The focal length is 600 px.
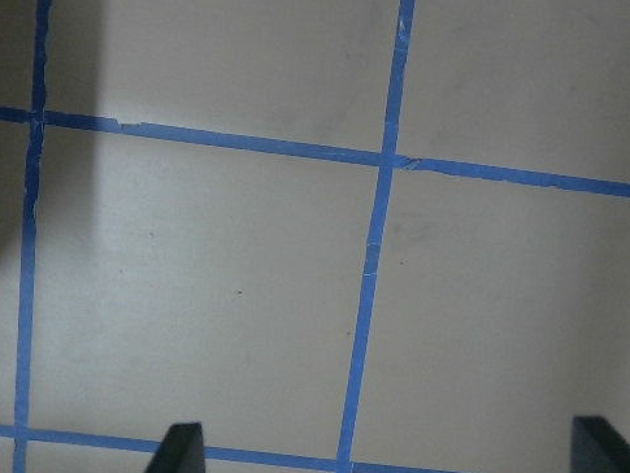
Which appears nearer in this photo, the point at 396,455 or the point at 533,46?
the point at 533,46

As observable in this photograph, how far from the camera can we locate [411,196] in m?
0.450

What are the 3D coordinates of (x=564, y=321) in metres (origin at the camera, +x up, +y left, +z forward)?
(-0.067, -0.195, 0.468)

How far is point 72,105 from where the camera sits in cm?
43.8

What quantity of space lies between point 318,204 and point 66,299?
0.668 ft

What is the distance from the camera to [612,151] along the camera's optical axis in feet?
1.449

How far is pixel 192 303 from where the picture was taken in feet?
1.532

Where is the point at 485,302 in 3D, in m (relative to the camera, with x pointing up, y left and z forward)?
(-0.051, -0.132, 0.465)

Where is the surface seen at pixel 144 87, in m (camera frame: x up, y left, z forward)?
(0.107, 0.122, 0.435)

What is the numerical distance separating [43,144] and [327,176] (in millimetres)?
207

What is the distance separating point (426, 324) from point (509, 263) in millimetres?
79

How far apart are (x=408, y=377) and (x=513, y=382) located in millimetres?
84

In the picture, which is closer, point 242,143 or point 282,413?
point 242,143

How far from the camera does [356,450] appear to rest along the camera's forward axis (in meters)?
0.490

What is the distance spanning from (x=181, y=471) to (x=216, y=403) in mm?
367

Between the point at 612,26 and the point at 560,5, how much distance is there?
1.63 inches

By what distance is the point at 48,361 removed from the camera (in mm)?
476

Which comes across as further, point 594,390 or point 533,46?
point 594,390

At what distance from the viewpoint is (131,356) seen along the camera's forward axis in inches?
18.71

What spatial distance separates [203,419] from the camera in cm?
48.5

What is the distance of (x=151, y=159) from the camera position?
0.445m
